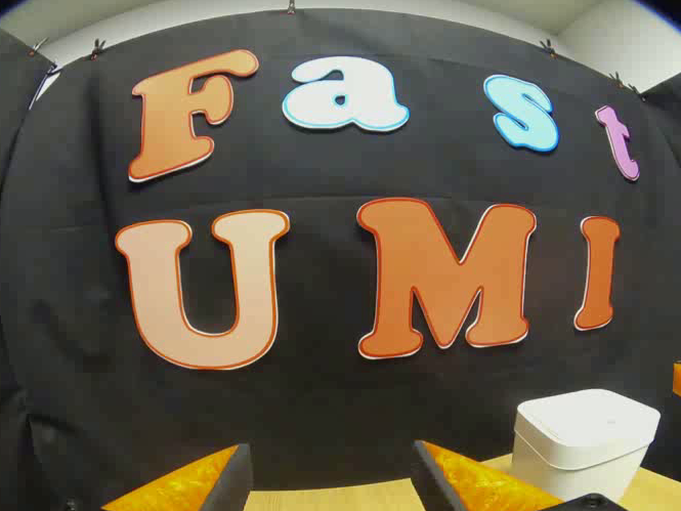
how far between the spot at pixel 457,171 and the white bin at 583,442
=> approximately 51.8 centimetres
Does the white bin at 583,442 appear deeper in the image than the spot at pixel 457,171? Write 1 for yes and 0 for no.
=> 0
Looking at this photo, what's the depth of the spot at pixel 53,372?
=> approximately 36.9 centimetres
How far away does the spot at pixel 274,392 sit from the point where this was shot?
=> approximately 47.2 centimetres
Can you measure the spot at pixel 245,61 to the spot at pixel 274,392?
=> approximately 71.0 centimetres
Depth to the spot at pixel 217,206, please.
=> approximately 50.3 centimetres
